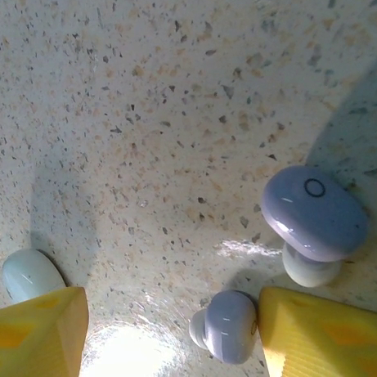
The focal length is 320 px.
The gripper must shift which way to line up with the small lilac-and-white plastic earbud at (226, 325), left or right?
Right.
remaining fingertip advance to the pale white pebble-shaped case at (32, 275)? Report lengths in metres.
Approximately 0.060 m.
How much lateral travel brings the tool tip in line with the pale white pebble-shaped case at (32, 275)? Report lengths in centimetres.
7.2 cm to the left.
